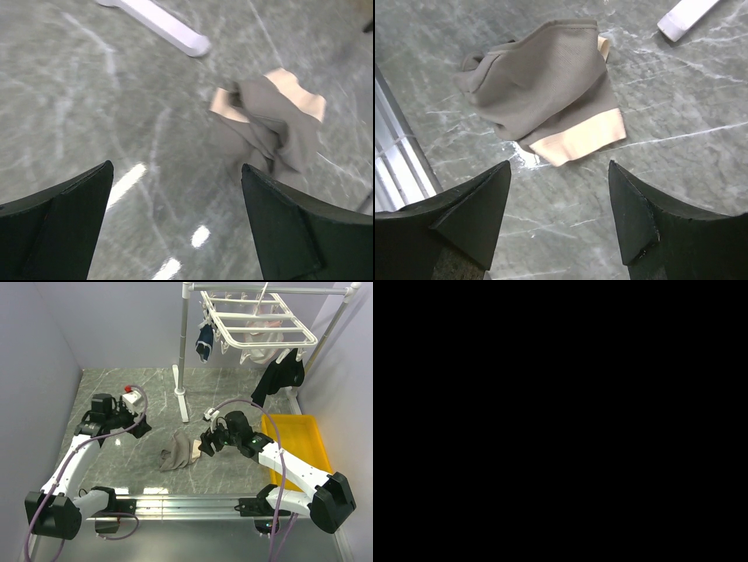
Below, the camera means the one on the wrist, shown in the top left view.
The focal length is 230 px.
Which way should I jog the tool to line it up with the underwear located at (x=273, y=122), left or right?
right
How far should the end effector advance along its axis to be level with the underwear located at (x=273, y=122) in millimetres? Just the number.
149
